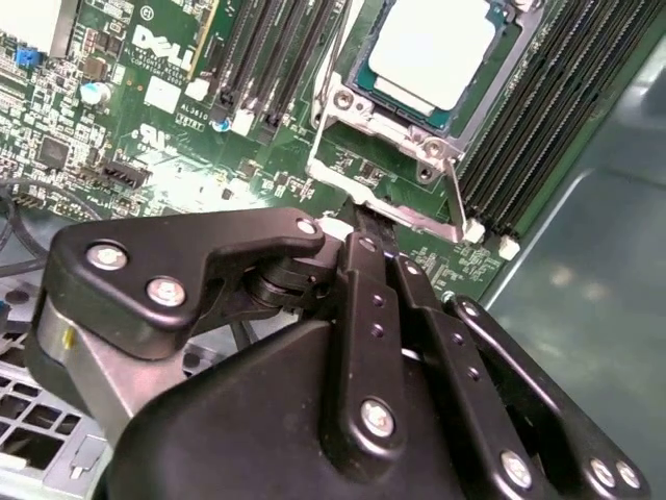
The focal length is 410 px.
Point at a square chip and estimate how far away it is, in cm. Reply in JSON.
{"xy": [54, 153], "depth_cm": 18.5}
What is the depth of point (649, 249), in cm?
14.7
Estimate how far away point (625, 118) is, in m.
0.183
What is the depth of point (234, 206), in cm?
20.0
